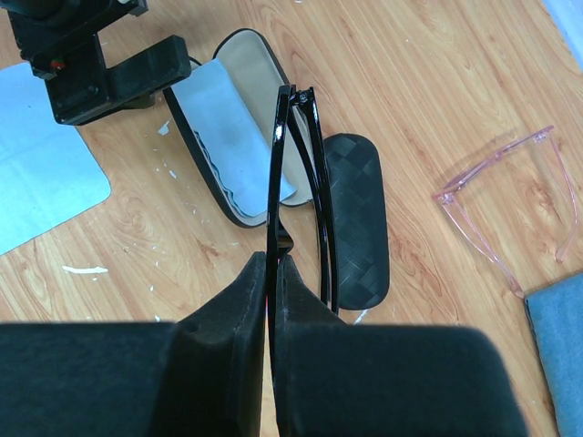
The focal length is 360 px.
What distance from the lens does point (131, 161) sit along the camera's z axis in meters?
0.308

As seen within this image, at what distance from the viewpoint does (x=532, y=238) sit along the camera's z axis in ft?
1.301

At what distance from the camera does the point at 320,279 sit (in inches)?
13.12

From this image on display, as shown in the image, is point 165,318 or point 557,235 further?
point 557,235

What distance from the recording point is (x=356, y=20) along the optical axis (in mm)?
375

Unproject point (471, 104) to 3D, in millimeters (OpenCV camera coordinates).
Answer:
(206, -126, 397)

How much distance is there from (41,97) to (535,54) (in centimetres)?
53.4

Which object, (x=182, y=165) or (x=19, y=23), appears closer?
(x=19, y=23)

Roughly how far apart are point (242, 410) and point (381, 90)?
0.365m

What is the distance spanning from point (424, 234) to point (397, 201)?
0.045 metres

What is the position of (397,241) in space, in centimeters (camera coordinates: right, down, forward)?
(11.0, 2.6, 35.8)

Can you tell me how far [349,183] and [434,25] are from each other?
0.235 meters

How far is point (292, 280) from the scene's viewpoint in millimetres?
109

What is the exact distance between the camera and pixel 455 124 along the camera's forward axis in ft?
1.277

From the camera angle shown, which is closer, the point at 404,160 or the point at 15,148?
the point at 15,148

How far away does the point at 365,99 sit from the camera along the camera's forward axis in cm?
36.7

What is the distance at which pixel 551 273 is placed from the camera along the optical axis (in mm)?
397
